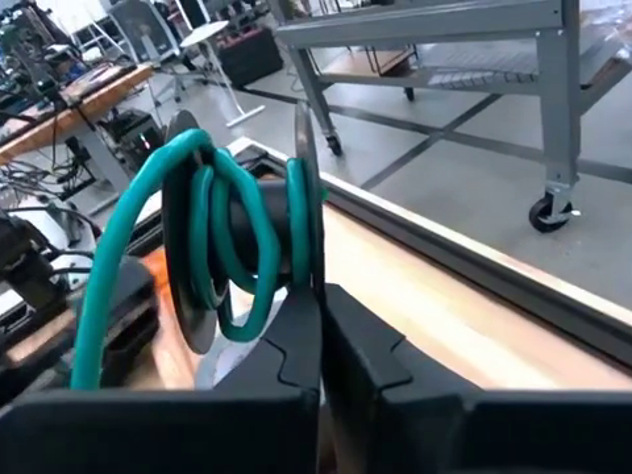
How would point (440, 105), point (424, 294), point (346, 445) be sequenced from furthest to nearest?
point (440, 105) > point (424, 294) > point (346, 445)

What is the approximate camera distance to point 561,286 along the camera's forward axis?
32.2 cm

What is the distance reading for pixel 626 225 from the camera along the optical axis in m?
1.33

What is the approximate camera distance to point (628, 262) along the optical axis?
1237 mm

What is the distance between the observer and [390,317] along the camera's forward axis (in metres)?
0.37

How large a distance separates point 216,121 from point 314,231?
11.902 feet

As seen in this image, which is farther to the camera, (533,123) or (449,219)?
(533,123)

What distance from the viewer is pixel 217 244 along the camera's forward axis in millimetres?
113

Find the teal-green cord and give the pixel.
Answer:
(217, 244)

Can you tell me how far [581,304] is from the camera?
295mm

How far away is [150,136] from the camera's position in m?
2.60

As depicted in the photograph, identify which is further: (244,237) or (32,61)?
(32,61)

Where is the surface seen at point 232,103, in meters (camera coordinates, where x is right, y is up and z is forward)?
(-0.742, 1.181, 3.706)

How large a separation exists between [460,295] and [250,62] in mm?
3912

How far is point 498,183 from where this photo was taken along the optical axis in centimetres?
168.4

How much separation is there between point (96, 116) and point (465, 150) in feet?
5.47

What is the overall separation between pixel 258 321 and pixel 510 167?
1809 millimetres

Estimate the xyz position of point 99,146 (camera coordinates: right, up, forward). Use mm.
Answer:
(-1036, 432, 1941)
